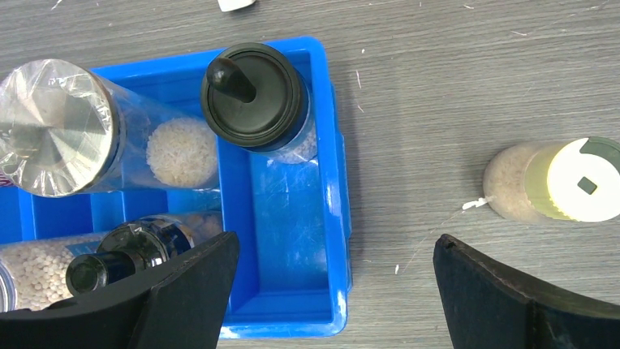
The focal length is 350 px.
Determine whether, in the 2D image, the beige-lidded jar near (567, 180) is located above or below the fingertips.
In the 2D image, the beige-lidded jar near (567, 180) is above the fingertips.
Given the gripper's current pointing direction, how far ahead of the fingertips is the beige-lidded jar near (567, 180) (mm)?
Roughly 47 millimetres ahead of the tips.
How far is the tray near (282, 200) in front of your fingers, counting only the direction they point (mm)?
About 120 millimetres along the axis.
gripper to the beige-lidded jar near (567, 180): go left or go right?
Looks like right.
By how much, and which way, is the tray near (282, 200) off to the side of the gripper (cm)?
Roughly 4.8 centimetres left for the tray near (282, 200).
